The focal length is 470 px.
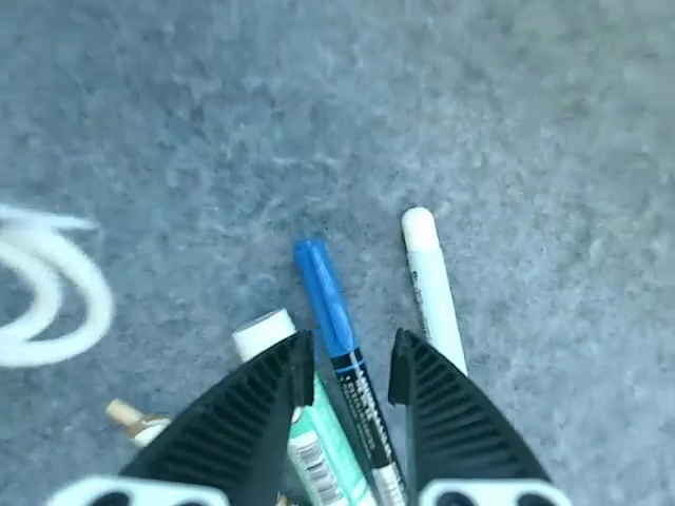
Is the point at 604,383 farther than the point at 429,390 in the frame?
Yes

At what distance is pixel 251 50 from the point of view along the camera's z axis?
0.553 feet

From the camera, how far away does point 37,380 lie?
167 millimetres

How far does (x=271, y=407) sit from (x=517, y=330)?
0.110 meters

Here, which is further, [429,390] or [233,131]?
[233,131]

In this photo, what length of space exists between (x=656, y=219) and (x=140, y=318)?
0.629 ft

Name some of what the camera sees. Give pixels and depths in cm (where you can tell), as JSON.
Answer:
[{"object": "cord", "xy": [52, 300]}, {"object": "blue pen", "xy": [328, 305], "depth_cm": 16.0}, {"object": "green-and-white tube", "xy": [301, 432], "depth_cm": 14.2}, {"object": "white marker", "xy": [431, 285], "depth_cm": 16.4}]

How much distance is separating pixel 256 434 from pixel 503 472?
45 millimetres

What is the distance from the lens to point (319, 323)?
6.74 inches

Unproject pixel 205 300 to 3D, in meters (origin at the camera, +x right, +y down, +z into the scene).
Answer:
(-0.051, 0.017, 0.169)

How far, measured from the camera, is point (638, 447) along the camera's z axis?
0.591ft

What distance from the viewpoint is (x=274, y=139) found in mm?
169

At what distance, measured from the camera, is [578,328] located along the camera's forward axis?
177 millimetres

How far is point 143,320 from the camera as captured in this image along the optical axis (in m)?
0.168

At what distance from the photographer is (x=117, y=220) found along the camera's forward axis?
0.547 feet

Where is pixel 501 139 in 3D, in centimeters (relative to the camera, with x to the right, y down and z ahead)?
(5.5, -4.2, 17.4)

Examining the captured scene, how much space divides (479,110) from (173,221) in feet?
0.383
